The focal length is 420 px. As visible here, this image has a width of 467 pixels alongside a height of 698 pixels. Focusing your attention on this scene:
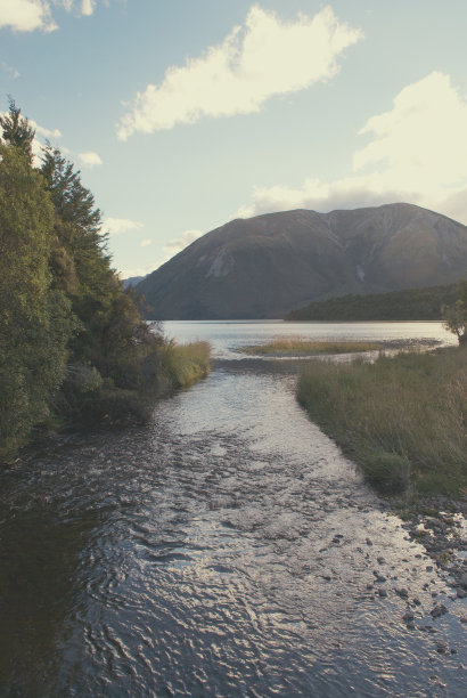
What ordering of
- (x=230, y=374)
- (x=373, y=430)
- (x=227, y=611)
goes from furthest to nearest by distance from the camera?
(x=230, y=374) > (x=373, y=430) > (x=227, y=611)

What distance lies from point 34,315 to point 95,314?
46.3ft

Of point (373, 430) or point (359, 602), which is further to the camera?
point (373, 430)

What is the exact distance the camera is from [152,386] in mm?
28594

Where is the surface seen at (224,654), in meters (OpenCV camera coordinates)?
(-0.14, 5.15, 7.05)

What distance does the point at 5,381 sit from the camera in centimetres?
1395

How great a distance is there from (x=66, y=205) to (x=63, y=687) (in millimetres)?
29806

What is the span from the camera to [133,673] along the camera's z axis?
670 centimetres

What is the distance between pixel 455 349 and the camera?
43.2 meters

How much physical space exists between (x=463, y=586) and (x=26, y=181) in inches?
689

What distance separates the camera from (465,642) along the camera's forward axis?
23.1 ft

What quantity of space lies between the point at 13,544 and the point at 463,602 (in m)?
10.2

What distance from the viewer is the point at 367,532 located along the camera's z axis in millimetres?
11023

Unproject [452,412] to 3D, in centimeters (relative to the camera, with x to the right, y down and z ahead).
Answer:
(875, 252, 1666)

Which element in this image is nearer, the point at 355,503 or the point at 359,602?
the point at 359,602

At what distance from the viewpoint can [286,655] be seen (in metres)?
6.97

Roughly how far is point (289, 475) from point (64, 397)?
14.3 m

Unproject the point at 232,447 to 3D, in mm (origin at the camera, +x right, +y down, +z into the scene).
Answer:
(-26, 4583, 19422)

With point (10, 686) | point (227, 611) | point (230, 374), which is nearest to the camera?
point (10, 686)

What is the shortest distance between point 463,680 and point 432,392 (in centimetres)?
1673

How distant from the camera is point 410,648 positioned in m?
6.98

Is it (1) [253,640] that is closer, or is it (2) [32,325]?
(1) [253,640]

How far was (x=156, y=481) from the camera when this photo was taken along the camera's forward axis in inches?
595
